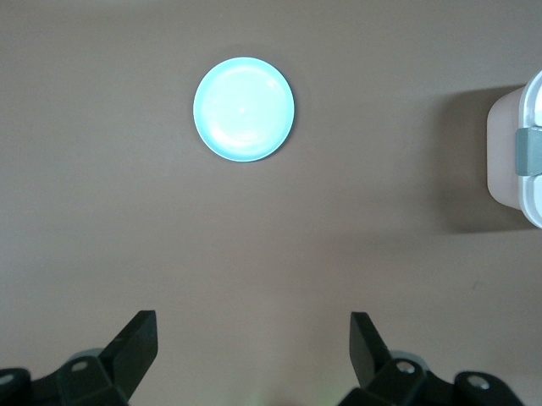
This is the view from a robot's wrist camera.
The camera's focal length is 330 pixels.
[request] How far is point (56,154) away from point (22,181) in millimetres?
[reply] 97 mm
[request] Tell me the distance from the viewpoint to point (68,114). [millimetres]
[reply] 643 mm
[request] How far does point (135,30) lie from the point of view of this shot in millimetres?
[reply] 610 mm
